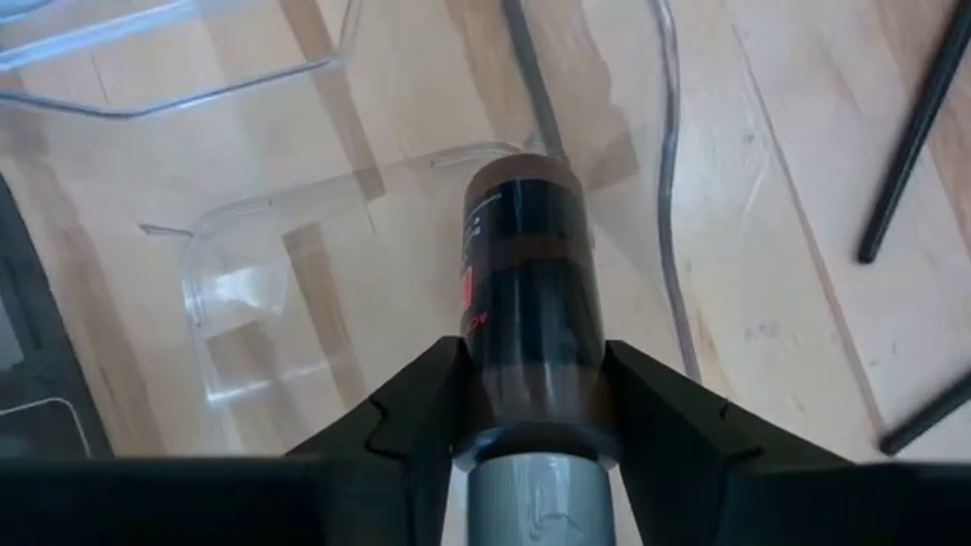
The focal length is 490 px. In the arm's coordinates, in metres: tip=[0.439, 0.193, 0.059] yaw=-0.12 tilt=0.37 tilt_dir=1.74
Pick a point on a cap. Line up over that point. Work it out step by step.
Cap: at (542, 501)
Where the gripper would land: (533, 359)
Gap right in the picture ≈ 0.002 m
Gap up in the picture ≈ -0.015 m
Picture right, in the arm's axes = (cos(yaw), sin(yaw)) = (cos(-0.12), sin(-0.12)) = (0.993, -0.120)
Picture up, in the arm's axes = (-sin(yaw), cos(yaw)) = (0.120, 0.993)
Move = gap right · picture right + gap up · picture up = 0.002 · (0.993, -0.120) + (-0.015) · (0.120, 0.993) = (0.000, -0.015) m
New position = tip + move = (0.439, 0.193) + (0.000, -0.015) = (0.439, 0.178) m
Length of the move = √(0.000² + (-0.015)²) = 0.015 m
Lined up already (within 0.02 m)? 0.015 < 0.02, so yes
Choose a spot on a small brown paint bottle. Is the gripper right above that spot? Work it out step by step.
Small brown paint bottle: at (522, 288)
Where the gripper would land: (533, 359)
Gap right in the picture ≈ -0.002 m
Gap up in the picture ≈ 0.016 m
Picture right, in the arm's axes = (cos(yaw), sin(yaw)) = (cos(-0.12), sin(-0.12)) = (0.993, -0.120)
Picture up, in the arm's axes = (-sin(yaw), cos(yaw)) = (0.120, 0.993)
Move = gap right · picture right + gap up · picture up = -0.002 · (0.993, -0.120) + 0.016 · (0.120, 0.993) = (0.000, 0.016) m
New position = tip + move = (0.439, 0.193) + (0.000, 0.016) = (0.439, 0.209) m
Length of the move = √(0.000² + 0.016²) = 0.016 m
Lined up (within 0.02 m)? 0.016 < 0.02, so yes
